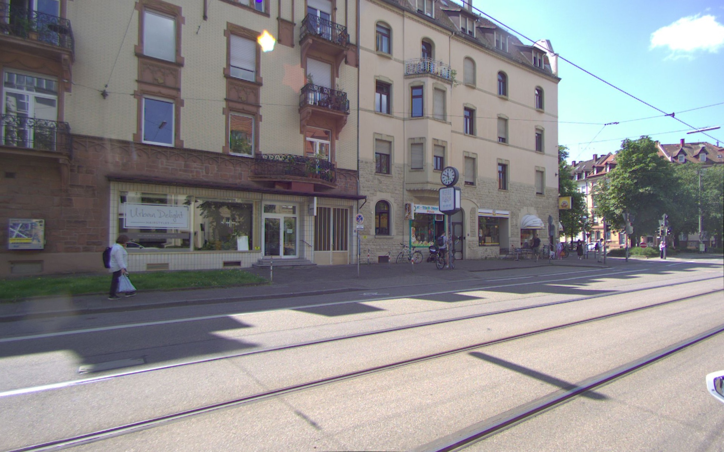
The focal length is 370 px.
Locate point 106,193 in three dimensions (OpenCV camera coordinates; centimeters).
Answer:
(-1003, -133, 1440)

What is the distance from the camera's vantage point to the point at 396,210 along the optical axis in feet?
74.0

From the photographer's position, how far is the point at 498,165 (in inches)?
1151

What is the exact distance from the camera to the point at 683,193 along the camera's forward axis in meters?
44.5

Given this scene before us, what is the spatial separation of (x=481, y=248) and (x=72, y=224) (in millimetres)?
23422

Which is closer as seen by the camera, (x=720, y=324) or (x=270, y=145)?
(x=720, y=324)

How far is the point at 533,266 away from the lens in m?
21.6

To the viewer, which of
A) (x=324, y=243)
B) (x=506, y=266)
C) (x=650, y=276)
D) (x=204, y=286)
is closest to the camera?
(x=204, y=286)

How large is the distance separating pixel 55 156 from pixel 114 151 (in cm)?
198

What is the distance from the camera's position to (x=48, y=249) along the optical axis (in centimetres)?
1343

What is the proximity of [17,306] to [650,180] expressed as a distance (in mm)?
52617

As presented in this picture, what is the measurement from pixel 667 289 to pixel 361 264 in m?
12.3

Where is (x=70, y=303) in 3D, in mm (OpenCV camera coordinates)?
(-6691, 1635, 8432)

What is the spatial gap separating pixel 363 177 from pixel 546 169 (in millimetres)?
19320

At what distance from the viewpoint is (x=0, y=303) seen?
819 cm

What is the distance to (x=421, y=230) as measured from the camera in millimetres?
23629

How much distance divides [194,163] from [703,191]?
5846 centimetres

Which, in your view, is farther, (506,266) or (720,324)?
(506,266)

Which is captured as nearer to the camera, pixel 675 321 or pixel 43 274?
pixel 675 321

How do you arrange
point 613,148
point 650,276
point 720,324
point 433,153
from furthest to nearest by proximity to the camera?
point 613,148
point 433,153
point 650,276
point 720,324

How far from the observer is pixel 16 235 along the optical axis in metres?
12.7

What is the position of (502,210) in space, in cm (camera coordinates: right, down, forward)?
(1056, -135, 2847)

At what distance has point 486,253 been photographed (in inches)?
1071
